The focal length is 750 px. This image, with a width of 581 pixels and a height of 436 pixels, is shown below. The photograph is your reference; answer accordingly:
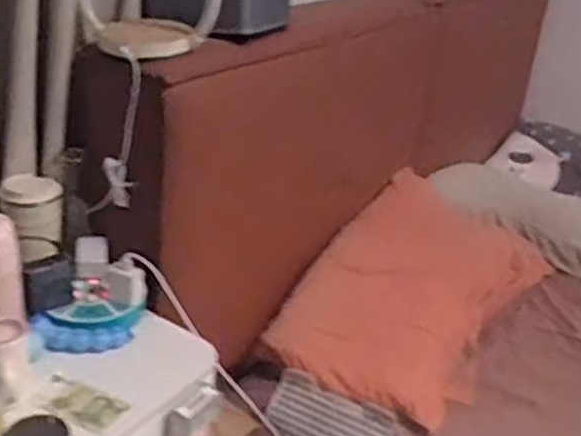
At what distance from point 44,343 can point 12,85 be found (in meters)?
0.36

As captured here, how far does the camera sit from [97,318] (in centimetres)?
103.6

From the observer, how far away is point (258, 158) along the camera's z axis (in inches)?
66.95

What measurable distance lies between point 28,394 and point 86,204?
1.139 feet

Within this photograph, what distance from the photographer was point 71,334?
1018 mm

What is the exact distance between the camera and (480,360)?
1.49 metres

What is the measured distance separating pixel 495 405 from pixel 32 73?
0.98m

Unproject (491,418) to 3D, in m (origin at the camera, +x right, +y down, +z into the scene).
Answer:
(0.361, 0.360, 1.360)

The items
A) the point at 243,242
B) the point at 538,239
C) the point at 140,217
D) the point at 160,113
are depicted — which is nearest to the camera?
the point at 160,113

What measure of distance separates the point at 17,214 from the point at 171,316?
271 mm

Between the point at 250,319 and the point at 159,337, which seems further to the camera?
the point at 250,319

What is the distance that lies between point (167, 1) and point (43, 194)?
1.138 ft

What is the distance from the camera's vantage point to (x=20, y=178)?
1.12 meters

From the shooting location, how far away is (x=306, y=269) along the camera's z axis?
5.282 ft

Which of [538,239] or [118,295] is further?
[538,239]

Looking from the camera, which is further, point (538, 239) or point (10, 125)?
point (538, 239)

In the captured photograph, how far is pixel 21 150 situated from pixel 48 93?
9.9cm

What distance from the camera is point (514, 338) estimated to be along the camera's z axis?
1583 millimetres

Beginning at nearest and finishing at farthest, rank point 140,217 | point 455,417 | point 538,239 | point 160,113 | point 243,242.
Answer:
point 160,113
point 140,217
point 455,417
point 243,242
point 538,239

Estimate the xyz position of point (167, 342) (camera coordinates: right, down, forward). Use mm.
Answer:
(-181, 183, 1104)

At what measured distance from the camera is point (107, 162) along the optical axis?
1071 millimetres

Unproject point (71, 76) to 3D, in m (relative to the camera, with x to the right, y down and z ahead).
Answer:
(-0.321, -0.207, 1.086)

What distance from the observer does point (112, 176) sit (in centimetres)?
107.9
